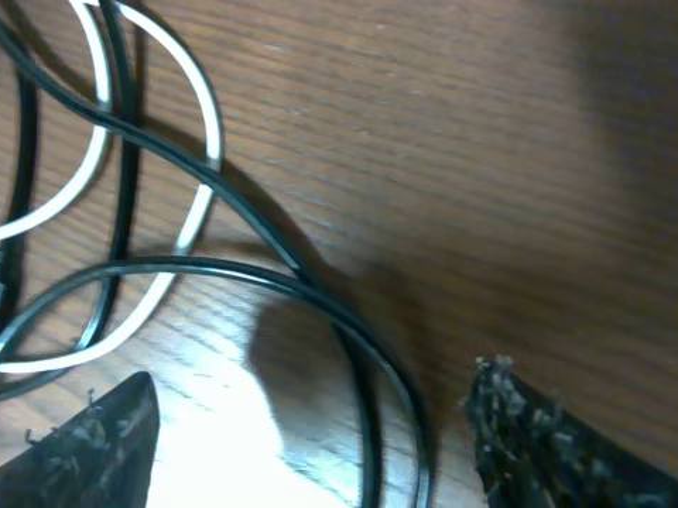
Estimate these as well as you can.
[INFO] nearer to lens (the spot at [58, 234] / the spot at [668, 249]): spot at [668, 249]
[INFO] the spot at [469, 40] range from camera (mm): 116
[INFO] the spot at [359, 346] camera depth (mm): 118
[INFO] the spot at [359, 346] to the spot at [469, 40] straight line (mm): 81
